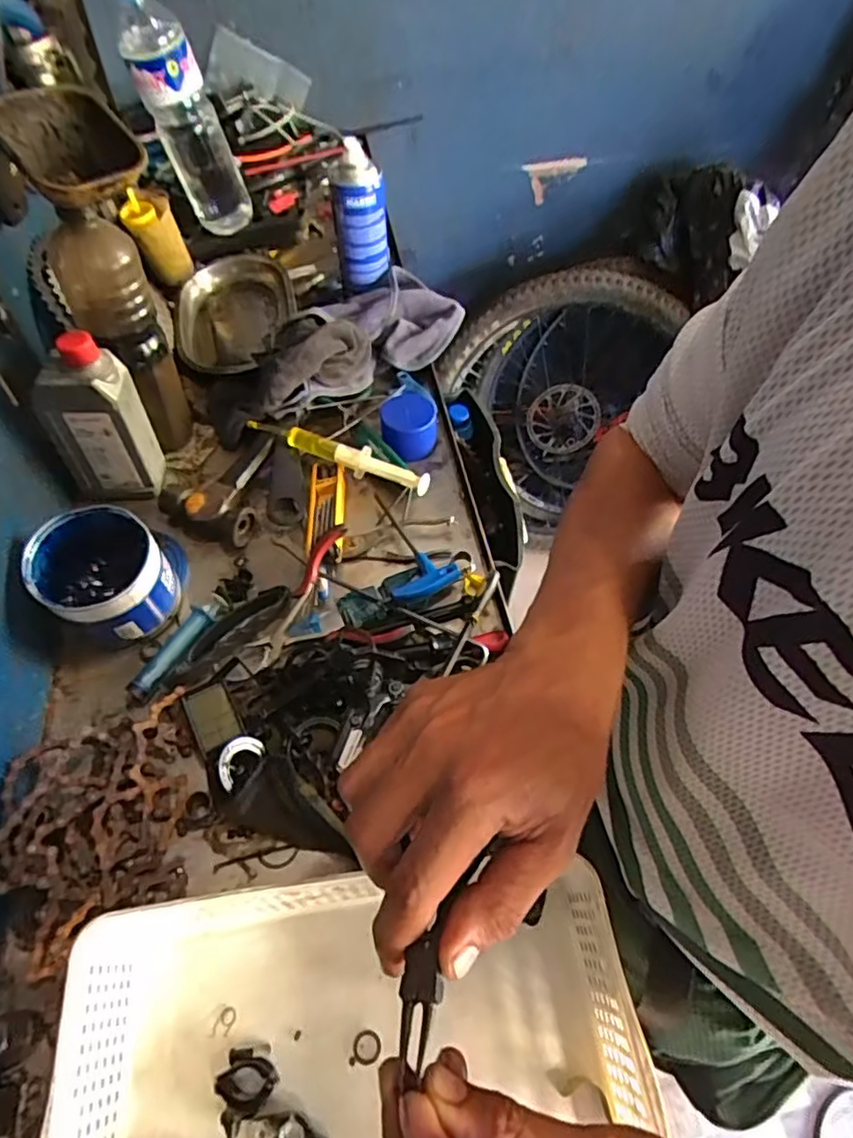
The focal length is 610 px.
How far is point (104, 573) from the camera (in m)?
0.513
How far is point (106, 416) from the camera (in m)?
0.584
